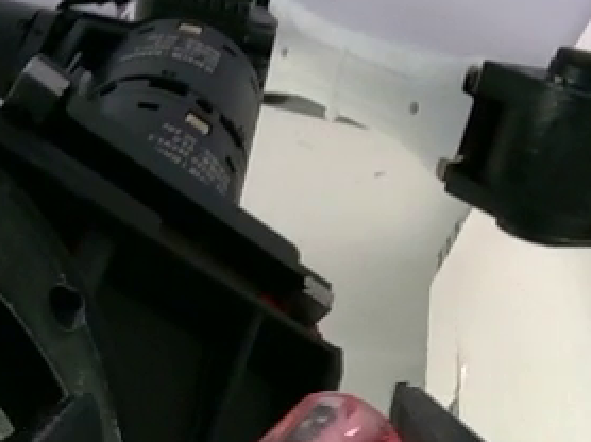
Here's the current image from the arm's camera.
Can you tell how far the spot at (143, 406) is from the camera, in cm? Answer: Approximately 16.4 cm.
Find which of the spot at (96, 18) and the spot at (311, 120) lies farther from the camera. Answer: The more distant is the spot at (311, 120).
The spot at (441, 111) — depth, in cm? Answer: Around 42.7 cm.
